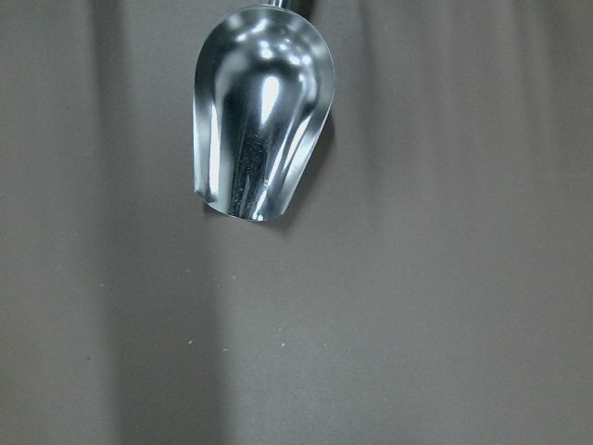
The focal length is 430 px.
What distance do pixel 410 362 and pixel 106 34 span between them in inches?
13.59

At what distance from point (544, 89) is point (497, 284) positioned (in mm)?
156

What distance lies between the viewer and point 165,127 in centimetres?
32.9

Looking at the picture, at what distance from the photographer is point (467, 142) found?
13.09 inches

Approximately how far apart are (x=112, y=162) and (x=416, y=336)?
270 mm

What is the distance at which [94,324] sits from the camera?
1.080ft

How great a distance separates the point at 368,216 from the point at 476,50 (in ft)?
0.505

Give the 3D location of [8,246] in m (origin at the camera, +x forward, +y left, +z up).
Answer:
(0.328, 0.222, -0.019)

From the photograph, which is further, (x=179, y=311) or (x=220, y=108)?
(x=179, y=311)

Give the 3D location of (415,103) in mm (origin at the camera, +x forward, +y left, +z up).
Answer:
(332, -91, 91)

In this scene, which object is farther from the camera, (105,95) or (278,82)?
(105,95)

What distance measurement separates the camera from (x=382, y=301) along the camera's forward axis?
332 millimetres

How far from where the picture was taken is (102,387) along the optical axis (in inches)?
12.97

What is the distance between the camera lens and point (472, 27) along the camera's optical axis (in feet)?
1.089

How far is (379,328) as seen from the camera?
0.332 m

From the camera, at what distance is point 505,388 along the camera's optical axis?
0.334 metres

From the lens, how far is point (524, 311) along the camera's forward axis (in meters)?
0.334

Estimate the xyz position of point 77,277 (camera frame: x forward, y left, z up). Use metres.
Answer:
(0.329, 0.169, -0.043)

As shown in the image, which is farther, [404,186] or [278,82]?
[404,186]

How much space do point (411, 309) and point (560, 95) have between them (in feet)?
0.667

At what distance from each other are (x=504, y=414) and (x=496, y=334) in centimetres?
6.4
